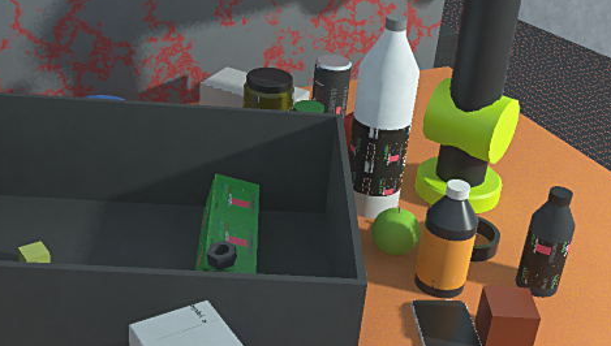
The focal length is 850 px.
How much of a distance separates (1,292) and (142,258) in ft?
0.999

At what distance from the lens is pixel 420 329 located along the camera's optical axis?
42.52 inches

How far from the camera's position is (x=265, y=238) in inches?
48.57

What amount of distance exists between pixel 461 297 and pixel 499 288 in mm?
86

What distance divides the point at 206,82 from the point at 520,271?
66.2 centimetres

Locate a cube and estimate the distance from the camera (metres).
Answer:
(507, 320), 1.038 metres

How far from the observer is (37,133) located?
4.010ft

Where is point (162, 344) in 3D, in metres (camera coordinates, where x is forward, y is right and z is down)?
(0.724, -0.122, 0.146)

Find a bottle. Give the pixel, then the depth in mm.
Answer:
(547, 245), 1131 mm

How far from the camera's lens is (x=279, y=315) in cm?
90.3

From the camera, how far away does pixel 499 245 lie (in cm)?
127.6

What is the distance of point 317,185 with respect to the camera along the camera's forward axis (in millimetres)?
1280

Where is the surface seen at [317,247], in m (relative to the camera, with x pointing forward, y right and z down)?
(1.225, 0.017, 0.108)

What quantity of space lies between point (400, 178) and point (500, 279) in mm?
216

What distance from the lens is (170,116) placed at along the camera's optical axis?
121.4cm

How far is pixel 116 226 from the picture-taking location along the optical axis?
1.227 metres
